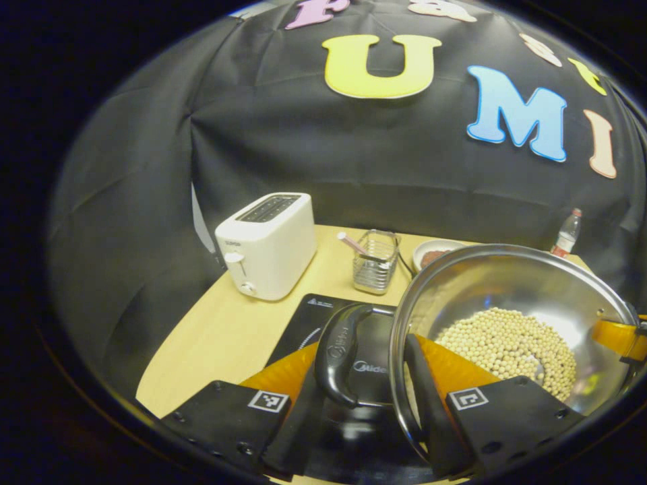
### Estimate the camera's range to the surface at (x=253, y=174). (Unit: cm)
68.2

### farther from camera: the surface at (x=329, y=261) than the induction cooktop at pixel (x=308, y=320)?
Yes

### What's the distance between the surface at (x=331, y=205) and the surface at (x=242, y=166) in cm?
35.3

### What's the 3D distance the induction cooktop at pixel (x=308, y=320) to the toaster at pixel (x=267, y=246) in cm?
16.1

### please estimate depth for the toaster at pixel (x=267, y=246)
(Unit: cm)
38.0

